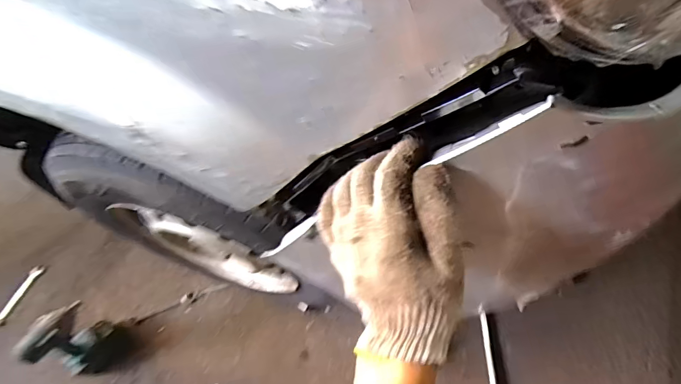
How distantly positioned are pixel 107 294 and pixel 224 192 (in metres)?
1.070

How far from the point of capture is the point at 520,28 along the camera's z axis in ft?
0.661

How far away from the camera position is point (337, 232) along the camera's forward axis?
28.4 centimetres

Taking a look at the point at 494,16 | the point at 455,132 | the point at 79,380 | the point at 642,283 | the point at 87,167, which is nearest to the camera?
the point at 494,16

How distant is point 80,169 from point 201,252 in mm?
344

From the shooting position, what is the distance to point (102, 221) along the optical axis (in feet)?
2.663

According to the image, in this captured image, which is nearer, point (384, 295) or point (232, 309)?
point (384, 295)

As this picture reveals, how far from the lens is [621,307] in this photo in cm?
109.5

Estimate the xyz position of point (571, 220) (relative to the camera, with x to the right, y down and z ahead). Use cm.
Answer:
(16.6, 2.0, 28.4)

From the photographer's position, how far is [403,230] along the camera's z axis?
25.0 centimetres

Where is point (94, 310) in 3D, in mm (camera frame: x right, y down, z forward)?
(-722, 347, 1158)

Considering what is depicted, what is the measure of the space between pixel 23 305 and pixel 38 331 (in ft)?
1.674

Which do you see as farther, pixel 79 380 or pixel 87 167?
pixel 79 380

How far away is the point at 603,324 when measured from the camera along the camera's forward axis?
1.075m

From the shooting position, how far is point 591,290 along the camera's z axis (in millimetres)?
1104

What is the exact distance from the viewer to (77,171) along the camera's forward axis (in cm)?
57.7

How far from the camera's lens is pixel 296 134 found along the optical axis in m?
0.310

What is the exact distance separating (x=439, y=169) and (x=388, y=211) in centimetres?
4.1

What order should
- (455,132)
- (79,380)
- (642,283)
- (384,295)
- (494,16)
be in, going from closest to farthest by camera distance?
(494,16) → (384,295) → (455,132) → (79,380) → (642,283)

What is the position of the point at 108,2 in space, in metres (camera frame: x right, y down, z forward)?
(-0.148, -0.121, 0.254)

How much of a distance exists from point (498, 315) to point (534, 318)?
96 millimetres

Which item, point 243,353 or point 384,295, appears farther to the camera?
point 243,353

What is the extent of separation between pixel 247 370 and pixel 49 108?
0.924 meters
